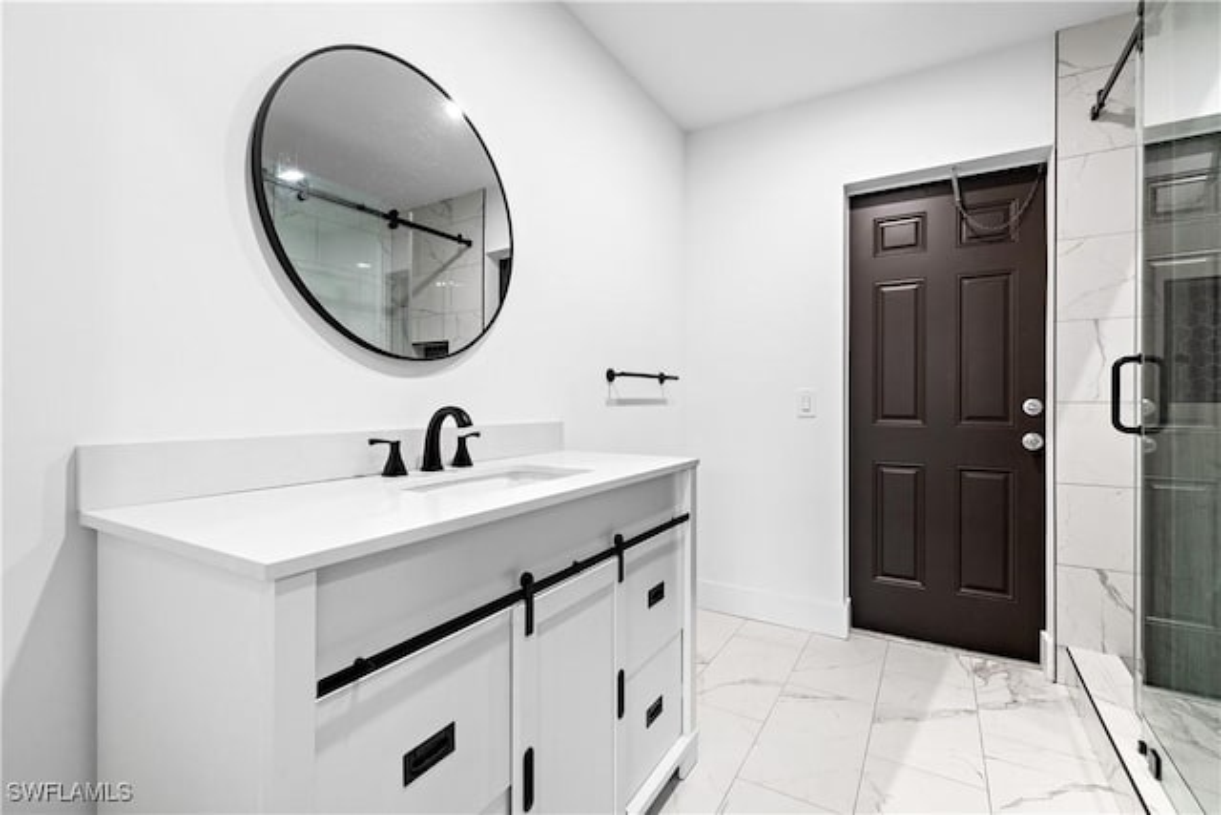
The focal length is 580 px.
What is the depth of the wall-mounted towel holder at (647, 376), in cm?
237.1
